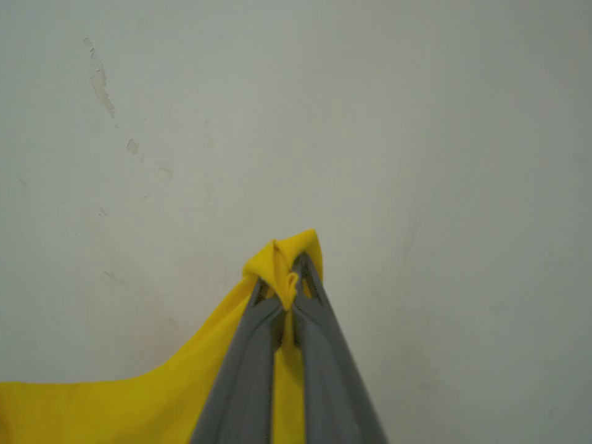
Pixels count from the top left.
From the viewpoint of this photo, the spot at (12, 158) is 17.5 inches away.
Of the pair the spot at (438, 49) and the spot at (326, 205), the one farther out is the spot at (326, 205).
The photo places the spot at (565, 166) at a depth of 11.1 inches.
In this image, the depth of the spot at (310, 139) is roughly 14.9 inches.
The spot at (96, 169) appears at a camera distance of 16.9 inches.
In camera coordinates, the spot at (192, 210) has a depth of 16.6 inches.
